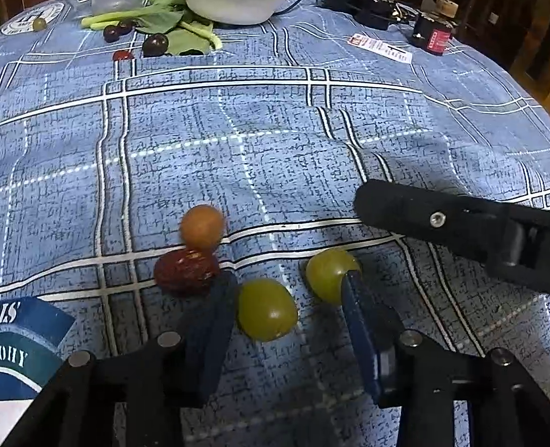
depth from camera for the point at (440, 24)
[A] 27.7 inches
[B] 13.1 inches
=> B
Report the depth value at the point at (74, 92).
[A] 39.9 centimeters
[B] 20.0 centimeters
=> B
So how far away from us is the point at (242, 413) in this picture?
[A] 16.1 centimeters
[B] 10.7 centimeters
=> B
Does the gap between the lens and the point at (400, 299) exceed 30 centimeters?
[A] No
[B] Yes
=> A
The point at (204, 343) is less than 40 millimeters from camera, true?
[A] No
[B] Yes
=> A
